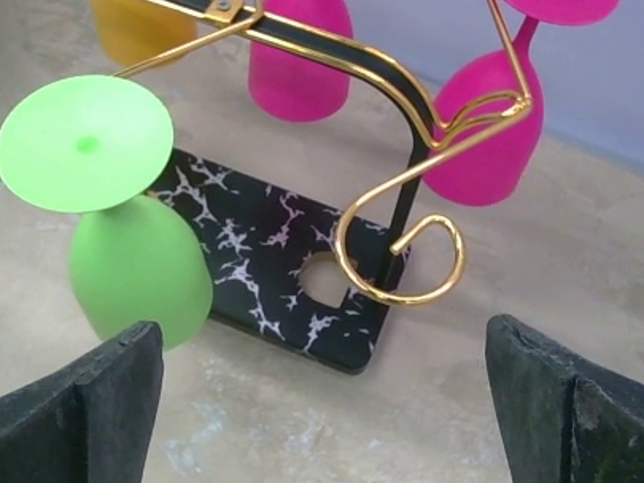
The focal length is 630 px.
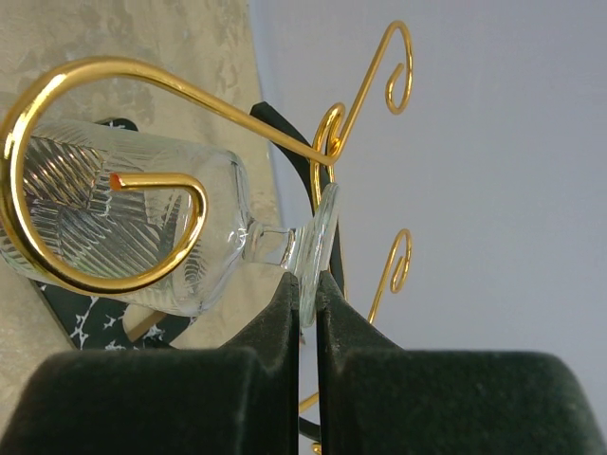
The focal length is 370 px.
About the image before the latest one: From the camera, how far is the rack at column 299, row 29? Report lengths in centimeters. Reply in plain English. I'd say 32.9 cm.
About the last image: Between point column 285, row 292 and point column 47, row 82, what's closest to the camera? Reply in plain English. point column 47, row 82
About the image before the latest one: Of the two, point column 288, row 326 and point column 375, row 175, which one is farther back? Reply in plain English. The more distant is point column 375, row 175.
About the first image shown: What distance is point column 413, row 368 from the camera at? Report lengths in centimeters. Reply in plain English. The depth is 53.7 cm.
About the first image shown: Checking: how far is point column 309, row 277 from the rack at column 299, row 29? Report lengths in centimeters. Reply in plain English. About 26.7 cm, straight-line.
